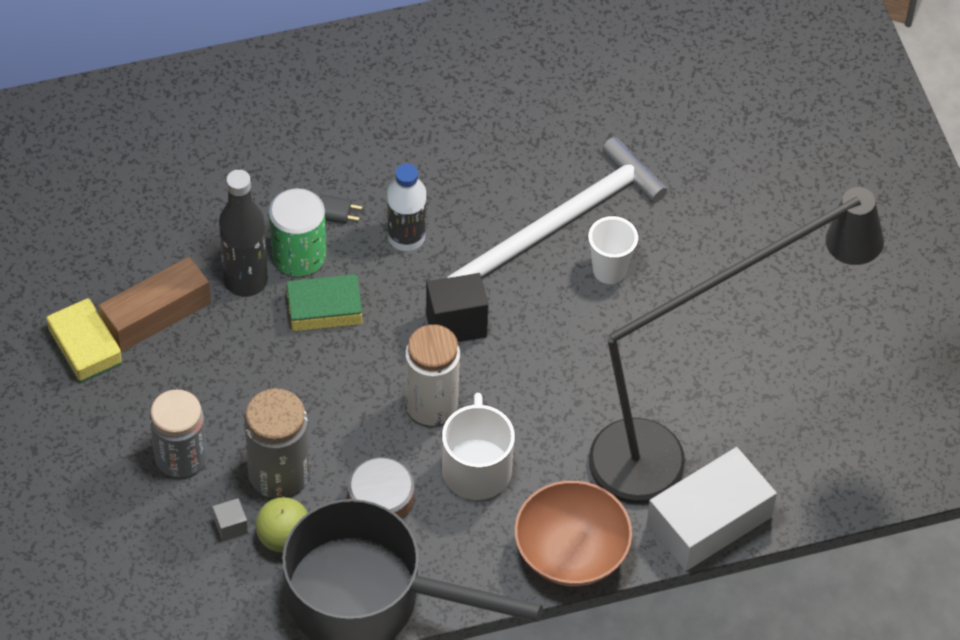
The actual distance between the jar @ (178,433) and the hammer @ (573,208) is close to 0.67 m.
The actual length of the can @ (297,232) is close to 0.12 m.
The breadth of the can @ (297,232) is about 0.07 m.
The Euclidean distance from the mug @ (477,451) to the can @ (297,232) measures 0.38 m.
